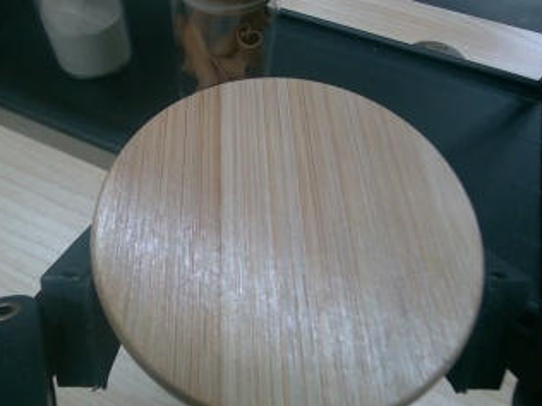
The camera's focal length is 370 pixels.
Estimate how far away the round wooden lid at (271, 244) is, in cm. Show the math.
Real span: about 6.1 cm
Edges: (91, 244), (481, 244)
Span in the image = 481 - 91 = 390 px
Depth = focal length * real span / span in the image = 370 * 6.1 / 390 = 5.8 cm
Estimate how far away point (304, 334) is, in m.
0.052
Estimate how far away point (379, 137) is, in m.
0.069
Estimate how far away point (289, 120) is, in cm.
7.0
